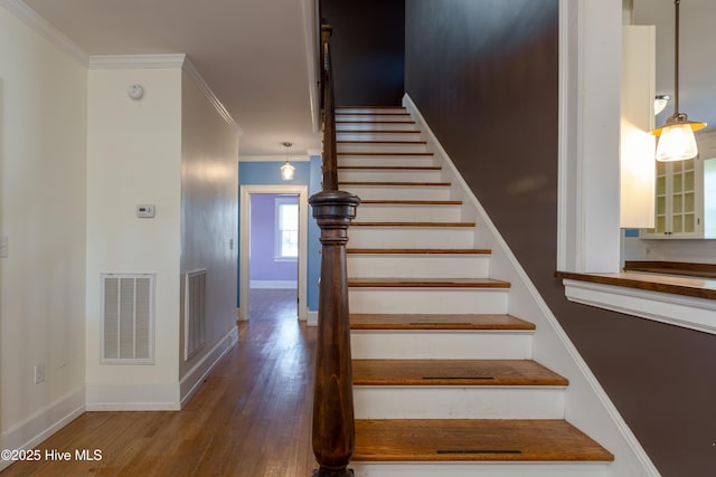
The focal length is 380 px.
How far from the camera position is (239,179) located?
577 centimetres

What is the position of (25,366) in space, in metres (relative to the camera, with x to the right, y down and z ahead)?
(-1.85, 0.72, 2.11)

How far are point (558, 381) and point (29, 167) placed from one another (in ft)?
9.61

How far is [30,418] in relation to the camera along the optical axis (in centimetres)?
214

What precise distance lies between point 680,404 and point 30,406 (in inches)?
119

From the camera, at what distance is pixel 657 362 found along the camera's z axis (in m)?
1.16

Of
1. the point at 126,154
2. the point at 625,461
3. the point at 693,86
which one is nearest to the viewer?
the point at 625,461

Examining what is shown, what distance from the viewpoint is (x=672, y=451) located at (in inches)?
43.8

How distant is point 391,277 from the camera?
2318mm

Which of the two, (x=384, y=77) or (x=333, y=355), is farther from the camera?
(x=384, y=77)

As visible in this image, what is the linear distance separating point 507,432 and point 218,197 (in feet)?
10.8

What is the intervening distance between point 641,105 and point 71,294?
3.38 meters

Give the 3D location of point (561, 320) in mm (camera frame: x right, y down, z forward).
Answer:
(875, 352, 1634)

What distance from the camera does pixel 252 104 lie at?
364cm

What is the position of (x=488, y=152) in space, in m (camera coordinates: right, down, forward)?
(0.83, -0.55, 2.40)

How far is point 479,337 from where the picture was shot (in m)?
1.82

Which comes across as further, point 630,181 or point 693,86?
point 693,86

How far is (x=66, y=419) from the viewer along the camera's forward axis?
243 centimetres

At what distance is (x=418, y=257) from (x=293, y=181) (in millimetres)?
3747

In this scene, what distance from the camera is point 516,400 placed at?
155 centimetres

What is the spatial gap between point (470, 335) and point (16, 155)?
2577 millimetres

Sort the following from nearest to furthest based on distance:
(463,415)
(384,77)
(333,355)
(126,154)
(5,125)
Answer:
(333,355)
(463,415)
(5,125)
(126,154)
(384,77)

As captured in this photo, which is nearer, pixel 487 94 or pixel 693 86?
pixel 487 94
